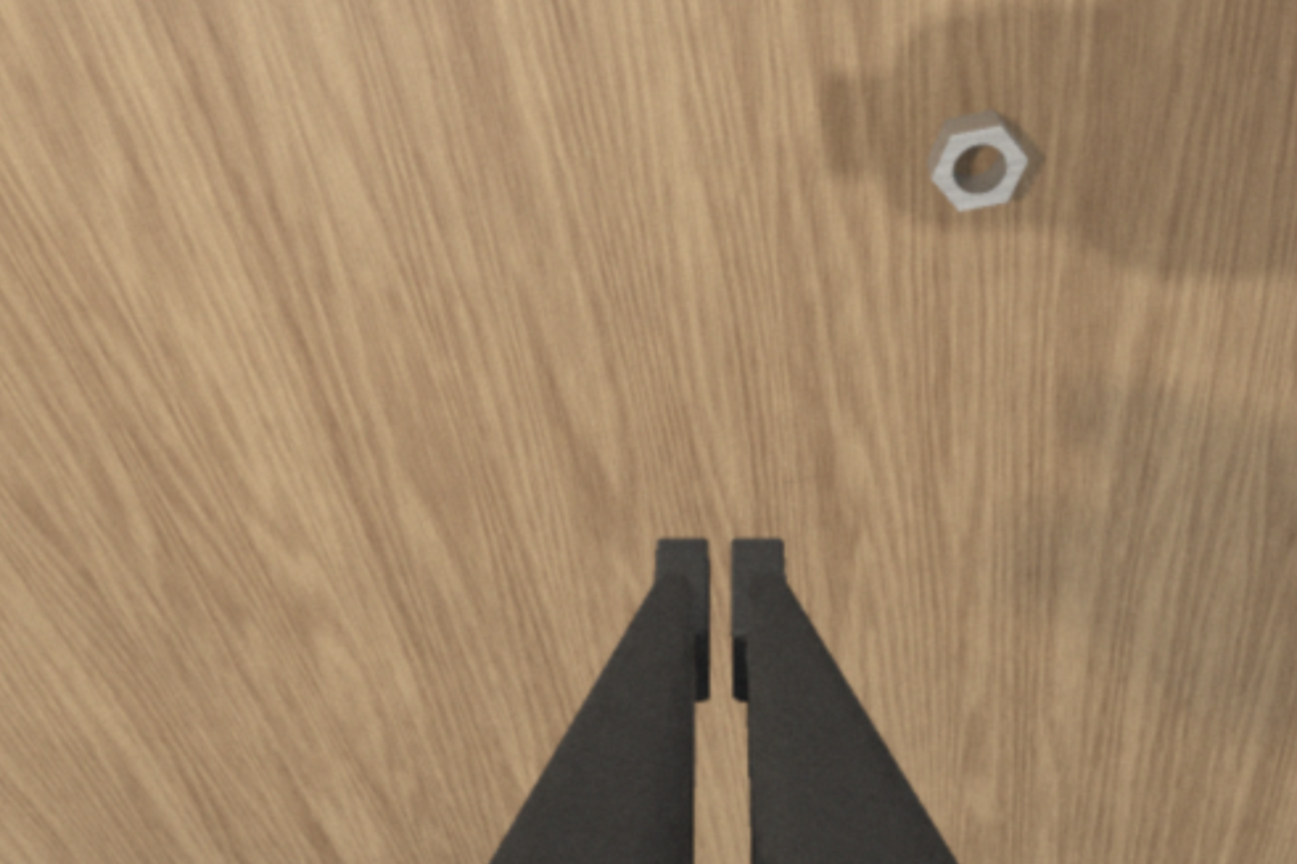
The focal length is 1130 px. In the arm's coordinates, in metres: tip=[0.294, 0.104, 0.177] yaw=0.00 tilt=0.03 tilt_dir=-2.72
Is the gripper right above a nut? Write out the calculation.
Nut: pixel (989, 180)
Going straight down, the gripper lands at: (733, 151)
Offset right in the image ≈ 0.061 m
Offset up in the image ≈ -0.005 m
Image right, in the arm's axes = (cos(yaw), sin(yaw)) = (cos(0.00), sin(0.00)) = (1.000, 0.000)
Image up, in the arm's axes = (-sin(yaw), cos(yaw)) = (0.000, 1.000)
Move = offset right · image right + offset up · image up = 0.061 · (1.000, 0.000) + (-0.005) · (0.000, 1.000) = (0.061, -0.005) m
New position = tip + move = (0.294, 0.104) + (0.061, -0.005) = (0.355, 0.099) m
Length of the move = √(0.061² + (-0.005)²) = 0.061 m
Lined up (within 0.02 m)? 0.061 ≥ 0.02, so no
